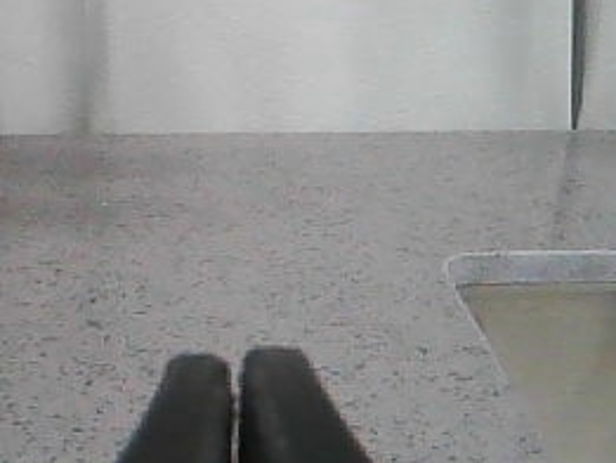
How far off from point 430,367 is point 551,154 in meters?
0.263

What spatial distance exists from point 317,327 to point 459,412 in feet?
0.242

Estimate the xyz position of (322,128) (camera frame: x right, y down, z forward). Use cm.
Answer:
(0.8, -6.1, 68.6)

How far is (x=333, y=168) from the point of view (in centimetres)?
62.5

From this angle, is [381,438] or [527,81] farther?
[527,81]

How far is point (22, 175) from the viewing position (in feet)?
1.974

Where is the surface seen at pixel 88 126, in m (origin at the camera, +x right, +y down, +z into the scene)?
(-0.127, -0.061, 0.666)

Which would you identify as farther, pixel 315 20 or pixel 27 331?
pixel 315 20

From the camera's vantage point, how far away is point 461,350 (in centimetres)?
44.3

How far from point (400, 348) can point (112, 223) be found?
0.171 meters

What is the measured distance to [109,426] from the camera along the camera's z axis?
381 millimetres

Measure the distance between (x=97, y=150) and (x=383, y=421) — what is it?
306mm

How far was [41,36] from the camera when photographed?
0.642 m

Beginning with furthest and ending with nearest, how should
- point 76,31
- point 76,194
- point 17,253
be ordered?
point 76,31, point 76,194, point 17,253

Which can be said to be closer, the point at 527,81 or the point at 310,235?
the point at 310,235

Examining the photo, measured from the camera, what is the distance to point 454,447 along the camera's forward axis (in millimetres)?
381

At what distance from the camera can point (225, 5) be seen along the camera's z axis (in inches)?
25.54

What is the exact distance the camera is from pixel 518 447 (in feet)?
1.257

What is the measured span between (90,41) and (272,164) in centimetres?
12.6

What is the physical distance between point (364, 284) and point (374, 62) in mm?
219

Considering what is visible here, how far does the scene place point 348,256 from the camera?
1.708 ft

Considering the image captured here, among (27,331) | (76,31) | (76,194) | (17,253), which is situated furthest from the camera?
(76,31)

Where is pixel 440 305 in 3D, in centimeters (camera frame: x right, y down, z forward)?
(5.2, 2.9, 47.7)
